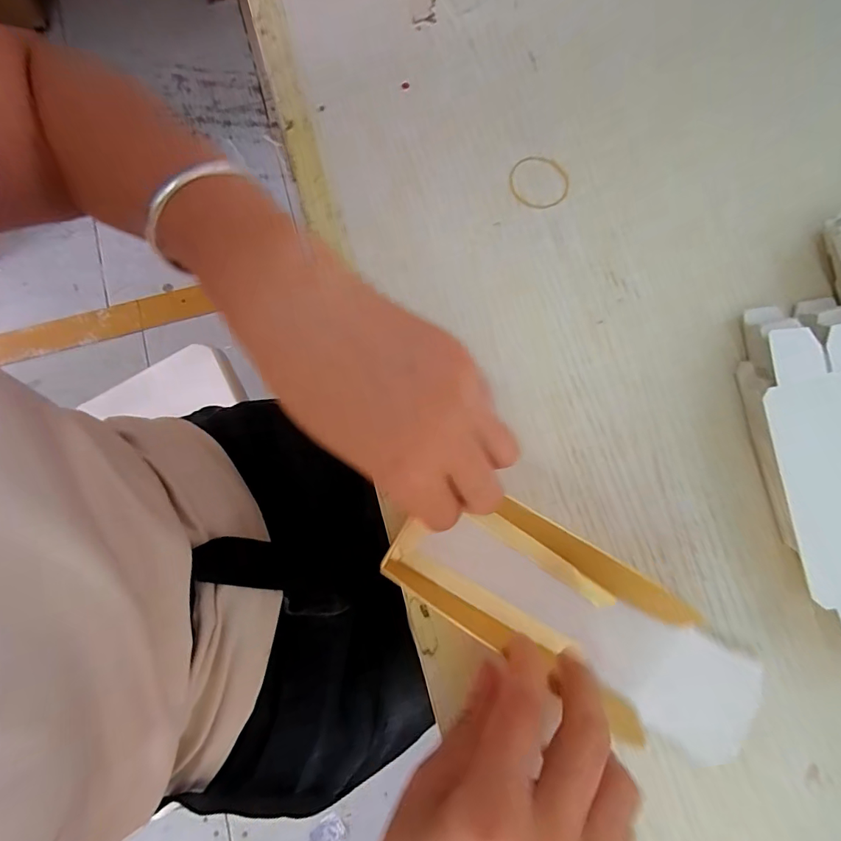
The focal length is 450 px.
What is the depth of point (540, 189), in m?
0.270
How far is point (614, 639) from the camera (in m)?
0.218
